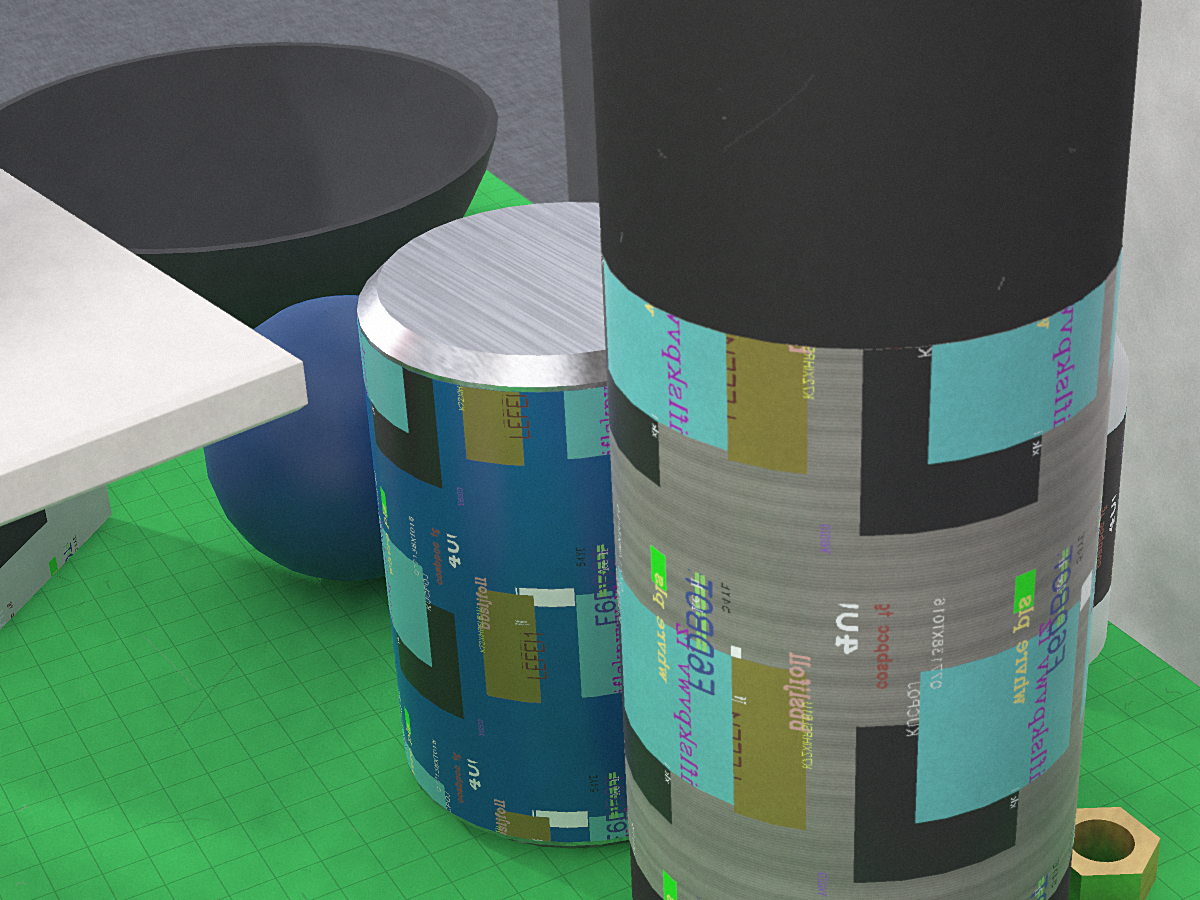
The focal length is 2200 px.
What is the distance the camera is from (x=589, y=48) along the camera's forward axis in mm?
2418

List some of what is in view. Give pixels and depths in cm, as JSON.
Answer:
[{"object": "nut", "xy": [1117, 855], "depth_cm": 42.2}]

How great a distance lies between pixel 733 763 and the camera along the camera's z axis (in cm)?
33.3

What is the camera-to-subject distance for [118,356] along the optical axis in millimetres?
276

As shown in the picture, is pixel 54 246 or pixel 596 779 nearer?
pixel 54 246

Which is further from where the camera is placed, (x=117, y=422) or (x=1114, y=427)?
(x=1114, y=427)

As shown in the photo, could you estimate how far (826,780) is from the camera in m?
0.328

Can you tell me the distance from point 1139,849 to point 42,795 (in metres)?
0.222

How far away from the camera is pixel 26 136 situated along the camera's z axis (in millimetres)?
665

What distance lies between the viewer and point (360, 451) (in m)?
0.482

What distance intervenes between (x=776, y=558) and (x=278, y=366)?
79mm

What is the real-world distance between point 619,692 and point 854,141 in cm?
16.3

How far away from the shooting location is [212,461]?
499 millimetres

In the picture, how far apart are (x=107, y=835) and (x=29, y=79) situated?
2.869m

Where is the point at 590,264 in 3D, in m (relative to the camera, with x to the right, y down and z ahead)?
(-0.002, -0.035, 0.412)

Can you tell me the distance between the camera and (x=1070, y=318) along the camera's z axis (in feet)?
0.985

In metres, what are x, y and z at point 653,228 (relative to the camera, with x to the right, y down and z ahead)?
(0.007, -0.030, 0.298)

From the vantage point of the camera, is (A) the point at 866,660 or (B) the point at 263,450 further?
(B) the point at 263,450
